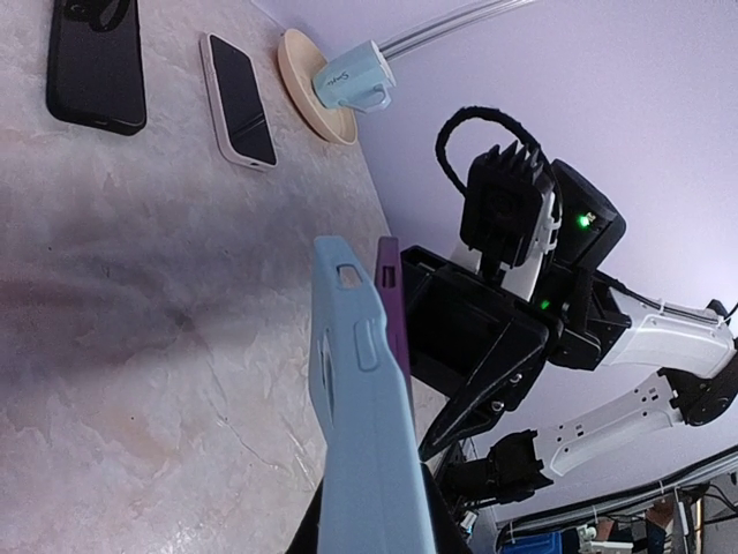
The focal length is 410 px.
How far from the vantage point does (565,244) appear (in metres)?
0.251

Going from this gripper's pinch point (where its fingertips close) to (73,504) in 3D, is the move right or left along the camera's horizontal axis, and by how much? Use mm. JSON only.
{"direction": "left", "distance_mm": 132}

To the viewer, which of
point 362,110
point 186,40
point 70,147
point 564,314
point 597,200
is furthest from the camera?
point 362,110

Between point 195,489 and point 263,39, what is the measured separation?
0.528 metres

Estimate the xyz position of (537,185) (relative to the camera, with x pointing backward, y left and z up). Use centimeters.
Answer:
(-15.2, -6.8, 3.7)

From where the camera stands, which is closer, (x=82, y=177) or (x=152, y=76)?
(x=82, y=177)

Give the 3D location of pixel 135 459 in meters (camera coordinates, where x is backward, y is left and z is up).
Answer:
(-0.167, 0.118, -0.091)

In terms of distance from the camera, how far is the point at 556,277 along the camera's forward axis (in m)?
0.259

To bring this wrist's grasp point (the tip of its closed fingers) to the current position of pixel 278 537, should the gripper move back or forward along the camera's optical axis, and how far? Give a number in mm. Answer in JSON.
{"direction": "back", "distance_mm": 32}

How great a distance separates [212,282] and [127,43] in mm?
190

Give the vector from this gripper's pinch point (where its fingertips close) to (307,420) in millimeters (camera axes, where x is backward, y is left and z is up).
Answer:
(-217, 52, -64)

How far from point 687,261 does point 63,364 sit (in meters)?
0.839

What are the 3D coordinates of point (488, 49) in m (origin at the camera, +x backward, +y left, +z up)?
(-0.708, -0.237, 0.459)

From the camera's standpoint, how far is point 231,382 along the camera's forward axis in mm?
251

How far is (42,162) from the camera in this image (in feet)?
0.529

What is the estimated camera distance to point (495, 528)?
682 mm

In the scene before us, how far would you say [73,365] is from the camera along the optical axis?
15.4cm

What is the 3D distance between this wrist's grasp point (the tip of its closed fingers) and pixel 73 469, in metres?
0.144

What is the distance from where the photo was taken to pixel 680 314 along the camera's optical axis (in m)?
0.305

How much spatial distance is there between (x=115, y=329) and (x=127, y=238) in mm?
57

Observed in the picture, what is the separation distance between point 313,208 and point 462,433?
0.331m

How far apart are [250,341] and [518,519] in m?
0.735

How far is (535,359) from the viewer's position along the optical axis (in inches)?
7.64

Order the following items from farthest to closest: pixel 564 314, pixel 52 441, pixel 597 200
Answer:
pixel 564 314 > pixel 597 200 > pixel 52 441

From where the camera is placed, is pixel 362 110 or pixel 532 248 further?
pixel 362 110

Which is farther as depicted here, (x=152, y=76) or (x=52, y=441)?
(x=152, y=76)

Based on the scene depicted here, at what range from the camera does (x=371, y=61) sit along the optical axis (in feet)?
1.732
